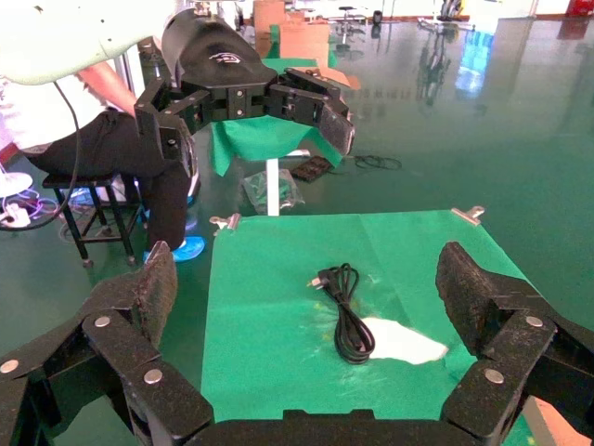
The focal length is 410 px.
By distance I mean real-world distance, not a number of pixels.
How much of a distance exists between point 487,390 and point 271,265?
2.419 ft

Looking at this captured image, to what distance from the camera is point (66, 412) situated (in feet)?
0.30

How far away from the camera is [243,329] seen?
2.181 ft

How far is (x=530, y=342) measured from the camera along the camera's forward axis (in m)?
0.09

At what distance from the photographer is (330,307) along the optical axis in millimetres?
713

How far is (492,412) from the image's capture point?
0.07 metres

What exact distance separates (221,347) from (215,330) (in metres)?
0.04

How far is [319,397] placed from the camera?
1.851 ft

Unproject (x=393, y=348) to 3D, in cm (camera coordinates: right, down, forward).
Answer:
(15.1, 19.7, 63.9)

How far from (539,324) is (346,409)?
0.51 metres

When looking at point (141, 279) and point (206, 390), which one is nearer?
point (141, 279)

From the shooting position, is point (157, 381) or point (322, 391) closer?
point (157, 381)

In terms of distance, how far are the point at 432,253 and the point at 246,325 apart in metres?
0.42

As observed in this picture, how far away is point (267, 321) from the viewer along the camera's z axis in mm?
682

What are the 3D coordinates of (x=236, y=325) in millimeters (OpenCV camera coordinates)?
(-103, 172, 672)

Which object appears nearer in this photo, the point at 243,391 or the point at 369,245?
the point at 243,391

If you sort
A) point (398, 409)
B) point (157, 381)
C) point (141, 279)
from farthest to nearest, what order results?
point (398, 409), point (141, 279), point (157, 381)

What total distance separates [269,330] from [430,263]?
361 mm

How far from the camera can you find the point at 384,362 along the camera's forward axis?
61.5 cm

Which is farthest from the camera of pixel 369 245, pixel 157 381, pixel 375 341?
pixel 369 245

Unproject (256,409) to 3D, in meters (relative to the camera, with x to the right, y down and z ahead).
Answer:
(-0.056, 0.255, 0.547)

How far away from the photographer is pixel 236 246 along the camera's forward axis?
2.817 feet

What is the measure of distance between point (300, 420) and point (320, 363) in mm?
573
